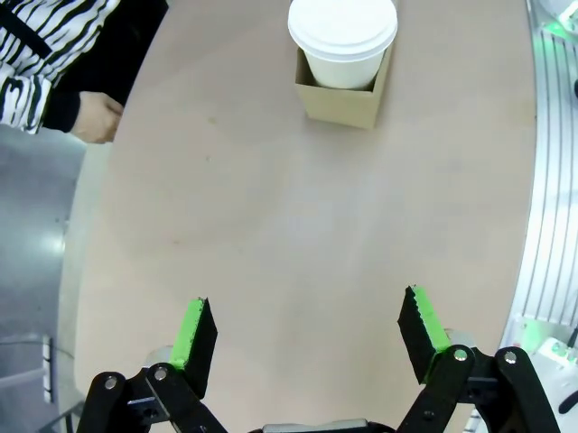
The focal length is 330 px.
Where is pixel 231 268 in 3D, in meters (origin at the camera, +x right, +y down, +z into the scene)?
(-0.072, 0.059, 0.406)

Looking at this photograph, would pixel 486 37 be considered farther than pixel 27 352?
No

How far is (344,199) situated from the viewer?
15.07 inches

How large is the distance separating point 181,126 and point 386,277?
1.121 feet

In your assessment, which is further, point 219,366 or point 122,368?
point 122,368

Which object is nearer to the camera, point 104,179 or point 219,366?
point 219,366

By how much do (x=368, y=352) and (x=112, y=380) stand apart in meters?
0.329

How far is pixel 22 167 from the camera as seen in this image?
1794 mm

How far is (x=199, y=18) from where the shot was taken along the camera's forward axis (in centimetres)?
45.7

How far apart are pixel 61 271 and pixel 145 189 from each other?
1.690 metres

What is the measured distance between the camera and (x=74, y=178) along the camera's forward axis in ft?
5.391

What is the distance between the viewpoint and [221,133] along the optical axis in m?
0.426

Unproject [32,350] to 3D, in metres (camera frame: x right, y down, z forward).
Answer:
(-1.770, 0.894, 1.639)

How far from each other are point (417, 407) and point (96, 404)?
94 millimetres

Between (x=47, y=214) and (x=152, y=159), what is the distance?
1.818 metres

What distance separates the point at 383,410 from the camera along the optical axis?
0.348 m

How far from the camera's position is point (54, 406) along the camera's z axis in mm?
1609

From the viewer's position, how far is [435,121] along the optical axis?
14.43 inches

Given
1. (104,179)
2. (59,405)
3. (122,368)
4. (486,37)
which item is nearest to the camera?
(486,37)

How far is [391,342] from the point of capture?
1.166 feet

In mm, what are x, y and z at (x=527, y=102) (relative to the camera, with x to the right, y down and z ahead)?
(323, -161, 339)

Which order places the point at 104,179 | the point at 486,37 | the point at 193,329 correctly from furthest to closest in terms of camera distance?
the point at 104,179
the point at 486,37
the point at 193,329

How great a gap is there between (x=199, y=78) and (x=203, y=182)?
162mm
